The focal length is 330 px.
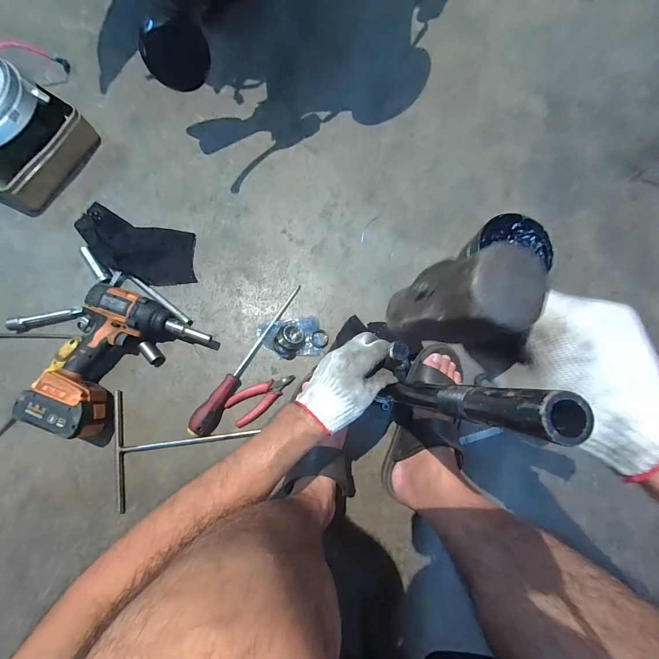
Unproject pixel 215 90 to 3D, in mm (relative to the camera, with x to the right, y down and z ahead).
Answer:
(-241, -505, 690)

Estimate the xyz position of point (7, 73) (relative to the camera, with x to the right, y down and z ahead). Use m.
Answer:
(-0.566, -0.449, 0.574)

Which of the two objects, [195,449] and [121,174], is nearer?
[195,449]

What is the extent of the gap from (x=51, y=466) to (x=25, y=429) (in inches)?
3.31

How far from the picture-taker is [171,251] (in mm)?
616

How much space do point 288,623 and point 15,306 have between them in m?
0.758

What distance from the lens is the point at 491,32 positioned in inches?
28.42

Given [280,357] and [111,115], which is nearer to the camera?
[280,357]

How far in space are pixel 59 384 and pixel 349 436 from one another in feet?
1.532

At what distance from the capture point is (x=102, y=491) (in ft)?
1.788

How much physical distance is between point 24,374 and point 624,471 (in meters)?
0.805

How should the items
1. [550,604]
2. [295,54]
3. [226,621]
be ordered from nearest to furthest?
[226,621]
[550,604]
[295,54]

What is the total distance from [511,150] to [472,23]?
1.081 ft

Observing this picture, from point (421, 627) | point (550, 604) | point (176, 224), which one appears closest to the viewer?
point (550, 604)

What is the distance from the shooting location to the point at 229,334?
595 millimetres

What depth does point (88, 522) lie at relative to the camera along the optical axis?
1.777 feet

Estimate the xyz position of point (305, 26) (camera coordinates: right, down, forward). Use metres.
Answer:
(-0.053, -0.668, 0.721)

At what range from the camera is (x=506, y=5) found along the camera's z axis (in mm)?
734

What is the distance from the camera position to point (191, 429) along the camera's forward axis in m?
0.534

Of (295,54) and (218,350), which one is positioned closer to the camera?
(218,350)

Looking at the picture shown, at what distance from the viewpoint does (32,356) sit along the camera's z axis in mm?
576

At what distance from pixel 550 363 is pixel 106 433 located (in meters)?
0.643

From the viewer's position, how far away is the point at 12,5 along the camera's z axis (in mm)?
727
